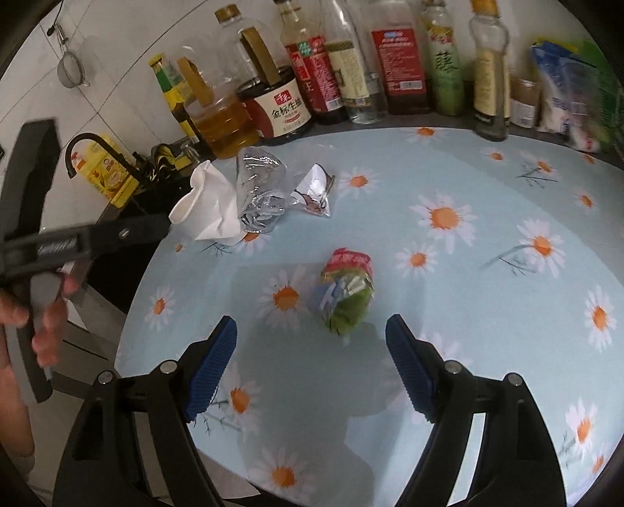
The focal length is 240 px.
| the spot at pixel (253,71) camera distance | 11.6 in |
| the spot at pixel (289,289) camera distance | 8.3 in |
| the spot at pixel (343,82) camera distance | 10.3 in |
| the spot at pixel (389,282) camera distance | 7.2 in |
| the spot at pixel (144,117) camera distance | 18.5 in |
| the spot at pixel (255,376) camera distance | 7.0 in |
